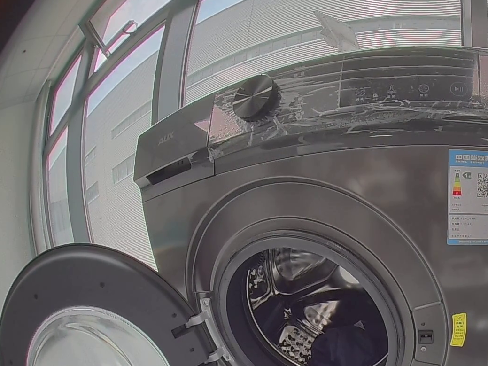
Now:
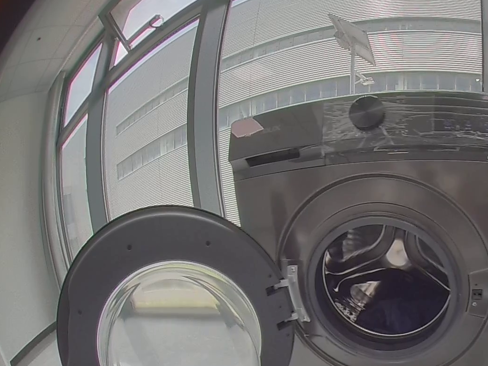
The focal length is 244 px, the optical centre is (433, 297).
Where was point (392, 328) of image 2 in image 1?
[339, 365]
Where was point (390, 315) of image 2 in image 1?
[335, 348]
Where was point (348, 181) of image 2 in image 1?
[242, 192]
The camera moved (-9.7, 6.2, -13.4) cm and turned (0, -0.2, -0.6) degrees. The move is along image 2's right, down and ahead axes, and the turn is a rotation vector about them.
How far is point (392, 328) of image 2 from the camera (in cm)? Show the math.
Match in image 1: (339, 365)
Lens distortion: too large to triangulate
Estimated depth ~ 63.1 cm
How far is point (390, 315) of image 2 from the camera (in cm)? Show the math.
Match in image 1: (335, 348)
Lens distortion: too large to triangulate
Estimated depth ~ 63.6 cm
